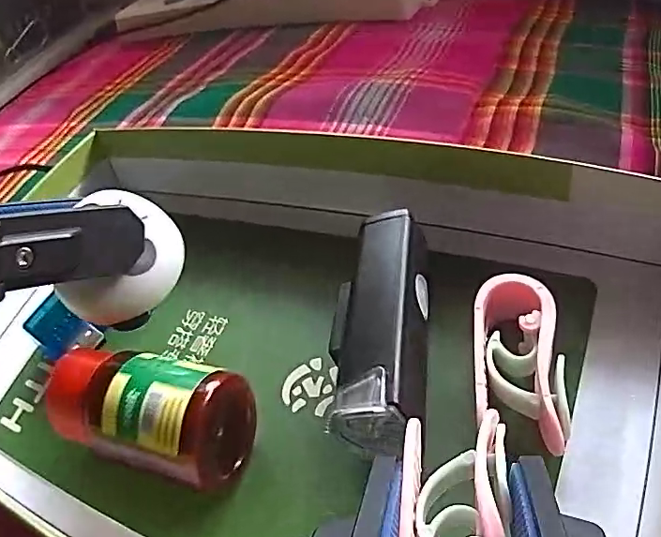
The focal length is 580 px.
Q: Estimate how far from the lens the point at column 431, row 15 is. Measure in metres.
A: 0.354 metres
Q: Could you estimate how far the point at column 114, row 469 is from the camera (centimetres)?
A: 15.9 centimetres
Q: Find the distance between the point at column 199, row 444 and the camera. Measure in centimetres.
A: 12.9 centimetres
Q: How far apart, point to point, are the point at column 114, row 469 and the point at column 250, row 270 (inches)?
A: 3.3 inches
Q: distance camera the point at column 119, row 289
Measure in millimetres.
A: 162 millimetres
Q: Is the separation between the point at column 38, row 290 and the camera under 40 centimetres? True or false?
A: True
